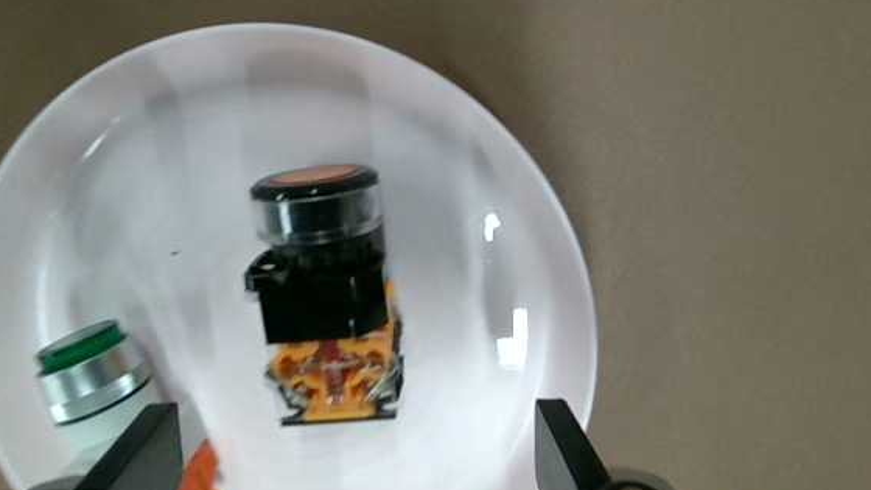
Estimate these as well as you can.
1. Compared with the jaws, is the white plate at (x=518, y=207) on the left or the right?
Compared with the jaws, the white plate at (x=518, y=207) is off to the right.
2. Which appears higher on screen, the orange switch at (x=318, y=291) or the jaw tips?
The orange switch at (x=318, y=291) is higher in the image.
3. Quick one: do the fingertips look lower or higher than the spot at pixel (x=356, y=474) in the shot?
The fingertips are higher in the shot.
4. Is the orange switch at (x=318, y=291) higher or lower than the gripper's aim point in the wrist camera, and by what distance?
The up/down offset of the orange switch at (x=318, y=291) from the tool axis, in the gripper's own frame, is 4 centimeters up.
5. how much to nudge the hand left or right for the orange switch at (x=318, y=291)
Laterally, the orange switch at (x=318, y=291) lies away from the gripper tips by 1 centimeter to the left.
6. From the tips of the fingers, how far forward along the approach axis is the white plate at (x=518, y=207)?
To be level with the white plate at (x=518, y=207), the gripper must still advance 1 centimeter.
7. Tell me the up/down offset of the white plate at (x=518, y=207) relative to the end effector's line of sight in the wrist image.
Aligning the fingers with the white plate at (x=518, y=207), as seen in the wrist camera, takes a vertical move of 5 centimeters up.
